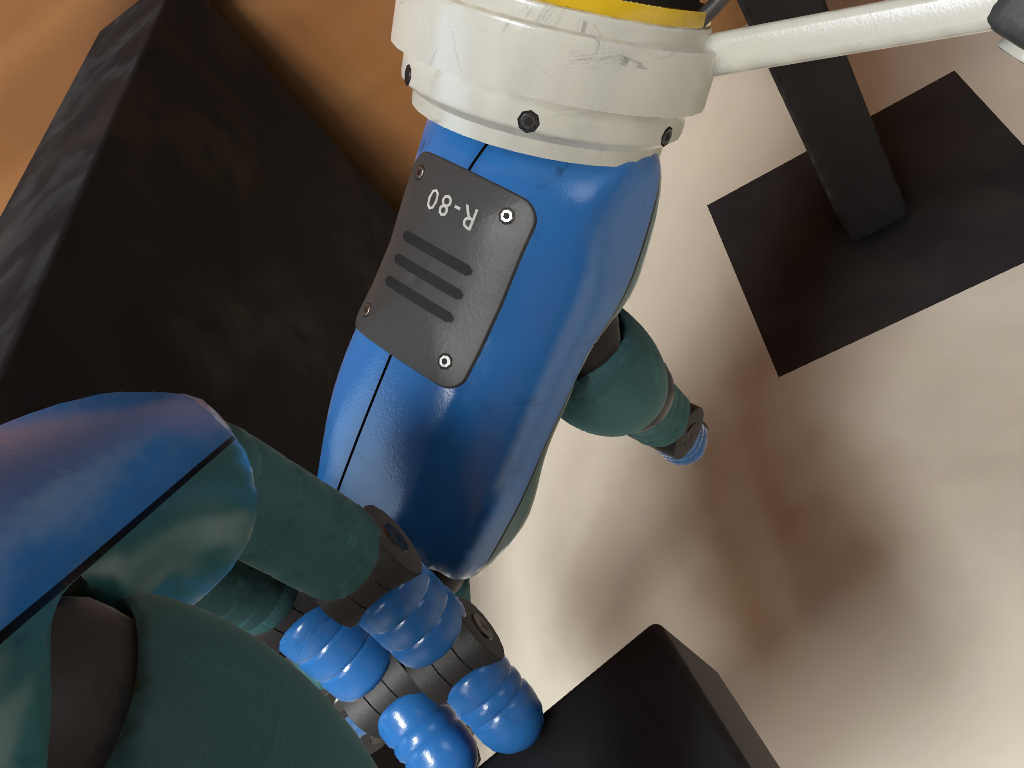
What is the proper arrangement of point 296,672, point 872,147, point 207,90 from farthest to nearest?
point 207,90
point 872,147
point 296,672

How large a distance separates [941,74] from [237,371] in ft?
1.133

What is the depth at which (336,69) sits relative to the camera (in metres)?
0.550

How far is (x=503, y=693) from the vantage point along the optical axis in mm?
173

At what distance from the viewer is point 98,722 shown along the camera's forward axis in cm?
7.5

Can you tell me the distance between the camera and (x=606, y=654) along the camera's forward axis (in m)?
0.352

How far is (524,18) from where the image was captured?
162 millimetres

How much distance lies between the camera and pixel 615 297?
18.9cm

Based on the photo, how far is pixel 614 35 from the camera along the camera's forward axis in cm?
16.4

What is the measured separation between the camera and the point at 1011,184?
14.84 inches

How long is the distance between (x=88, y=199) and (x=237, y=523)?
0.867ft

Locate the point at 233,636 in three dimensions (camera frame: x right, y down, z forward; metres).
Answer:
(-0.026, 0.023, 0.087)

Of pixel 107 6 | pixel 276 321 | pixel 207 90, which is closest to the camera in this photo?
pixel 276 321

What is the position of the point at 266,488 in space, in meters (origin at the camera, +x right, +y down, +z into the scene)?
(-0.037, 0.016, 0.140)

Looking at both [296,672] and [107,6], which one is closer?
[296,672]

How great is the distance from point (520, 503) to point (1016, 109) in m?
0.326

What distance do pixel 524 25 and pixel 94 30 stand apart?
0.453m

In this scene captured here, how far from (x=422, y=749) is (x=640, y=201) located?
4.51 inches

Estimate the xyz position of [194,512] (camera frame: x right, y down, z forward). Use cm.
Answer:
(-3.6, 1.5, 10.7)

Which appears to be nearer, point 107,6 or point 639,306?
point 639,306

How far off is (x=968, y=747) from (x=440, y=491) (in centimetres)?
18.5

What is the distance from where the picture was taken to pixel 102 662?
0.254ft

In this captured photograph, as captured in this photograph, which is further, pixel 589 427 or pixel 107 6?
pixel 107 6
